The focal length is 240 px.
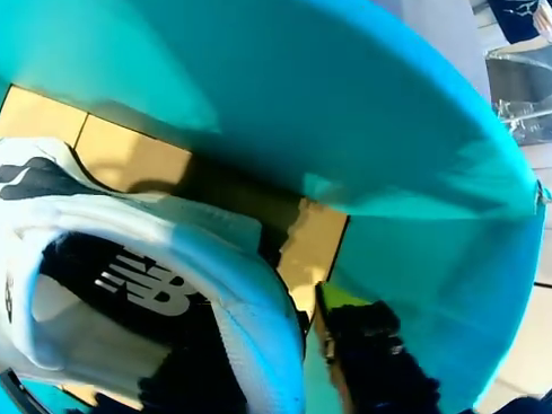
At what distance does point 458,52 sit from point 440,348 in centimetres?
40.0

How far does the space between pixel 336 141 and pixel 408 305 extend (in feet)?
0.270

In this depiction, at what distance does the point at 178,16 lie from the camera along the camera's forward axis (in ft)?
0.098

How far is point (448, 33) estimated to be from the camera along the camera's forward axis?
224 mm

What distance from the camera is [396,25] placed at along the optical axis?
0.024 metres

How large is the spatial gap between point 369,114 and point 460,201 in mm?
52

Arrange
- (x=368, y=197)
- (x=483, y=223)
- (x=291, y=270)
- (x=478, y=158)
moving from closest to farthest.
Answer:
(x=478, y=158) < (x=483, y=223) < (x=368, y=197) < (x=291, y=270)

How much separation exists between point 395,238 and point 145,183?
0.509 feet

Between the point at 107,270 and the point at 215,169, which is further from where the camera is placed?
the point at 215,169

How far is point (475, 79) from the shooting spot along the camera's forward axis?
23.6cm

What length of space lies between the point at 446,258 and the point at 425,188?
0.036 meters

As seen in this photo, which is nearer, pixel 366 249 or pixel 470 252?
pixel 470 252

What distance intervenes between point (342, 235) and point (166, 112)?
0.141 meters

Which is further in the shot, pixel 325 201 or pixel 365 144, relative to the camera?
pixel 325 201

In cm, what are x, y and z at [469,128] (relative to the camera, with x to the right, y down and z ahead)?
(3.7, -1.5, 3.3)

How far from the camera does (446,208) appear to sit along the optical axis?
7.5 centimetres

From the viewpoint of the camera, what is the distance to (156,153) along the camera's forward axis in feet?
0.464

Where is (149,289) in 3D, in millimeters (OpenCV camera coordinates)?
(-63, 42, 102)

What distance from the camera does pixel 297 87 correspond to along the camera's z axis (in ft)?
0.145

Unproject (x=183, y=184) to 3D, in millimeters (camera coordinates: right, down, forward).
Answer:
(-60, -14, 146)

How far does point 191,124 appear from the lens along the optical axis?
0.296 feet

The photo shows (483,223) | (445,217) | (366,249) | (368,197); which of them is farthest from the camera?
(366,249)

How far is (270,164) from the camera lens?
110mm
